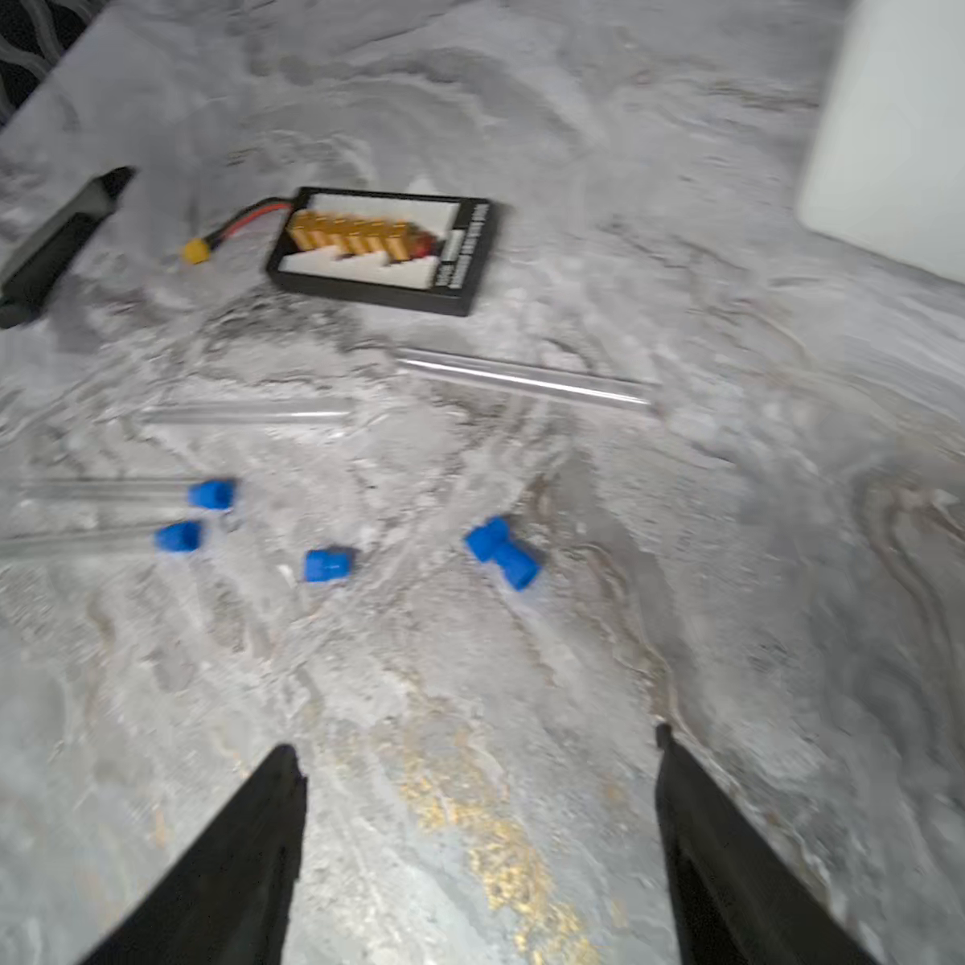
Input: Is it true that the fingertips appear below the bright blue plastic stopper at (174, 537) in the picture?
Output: Yep
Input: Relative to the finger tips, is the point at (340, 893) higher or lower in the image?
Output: Lower
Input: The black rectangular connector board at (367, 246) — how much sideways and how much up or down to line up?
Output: Left: 0.08m, up: 0.06m
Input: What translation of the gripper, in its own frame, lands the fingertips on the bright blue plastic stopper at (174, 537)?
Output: Left: 0.18m, down: 0.08m, forward: 0.19m
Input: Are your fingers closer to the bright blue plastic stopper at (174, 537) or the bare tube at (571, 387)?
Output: The bare tube
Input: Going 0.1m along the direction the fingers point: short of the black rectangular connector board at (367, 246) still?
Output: Yep
